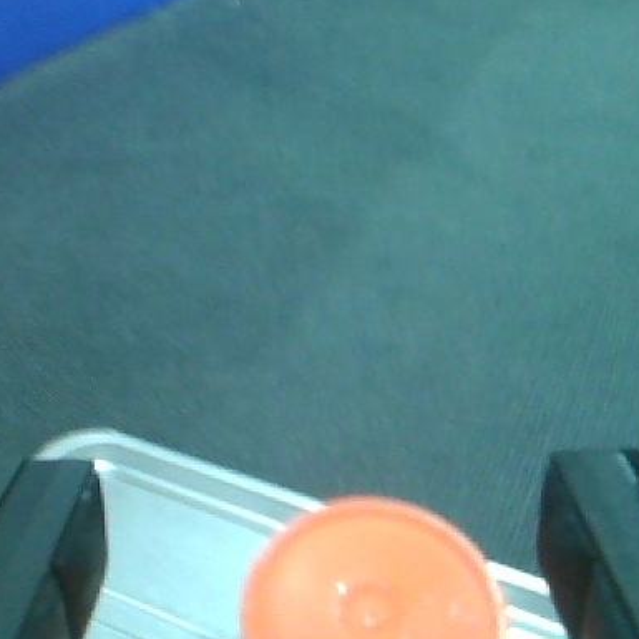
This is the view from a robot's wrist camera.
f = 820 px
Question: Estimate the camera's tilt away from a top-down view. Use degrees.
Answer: 52°

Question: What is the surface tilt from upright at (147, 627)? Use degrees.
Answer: 88°

